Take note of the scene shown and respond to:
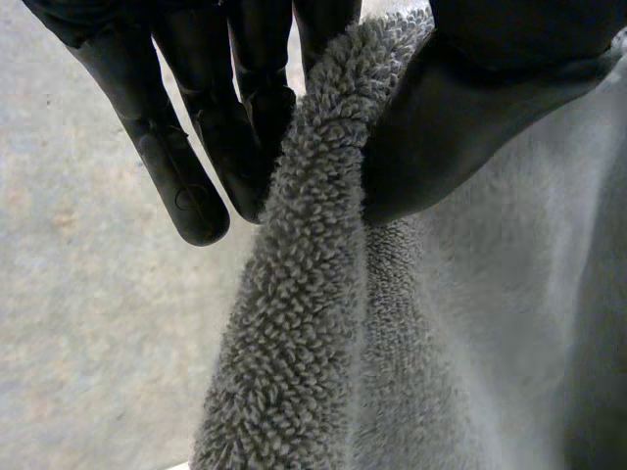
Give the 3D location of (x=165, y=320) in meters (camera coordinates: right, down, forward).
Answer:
(-0.241, 0.133, 0.618)

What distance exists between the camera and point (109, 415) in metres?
0.575

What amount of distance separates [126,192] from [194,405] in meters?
0.364

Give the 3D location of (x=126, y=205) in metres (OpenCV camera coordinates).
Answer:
(-0.295, -0.052, 0.602)

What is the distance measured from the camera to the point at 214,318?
654 mm

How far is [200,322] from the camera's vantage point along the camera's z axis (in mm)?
644

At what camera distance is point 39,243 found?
1.793 ft

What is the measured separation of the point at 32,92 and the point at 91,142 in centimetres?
9.8

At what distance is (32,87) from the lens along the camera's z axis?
21.72 inches

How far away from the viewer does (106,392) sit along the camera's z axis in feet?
1.887

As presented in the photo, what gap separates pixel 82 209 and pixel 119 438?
352 millimetres

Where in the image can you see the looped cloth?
(304, 294)

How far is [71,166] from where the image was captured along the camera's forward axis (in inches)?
22.41

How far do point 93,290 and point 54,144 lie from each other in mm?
223

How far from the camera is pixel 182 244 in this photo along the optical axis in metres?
0.637
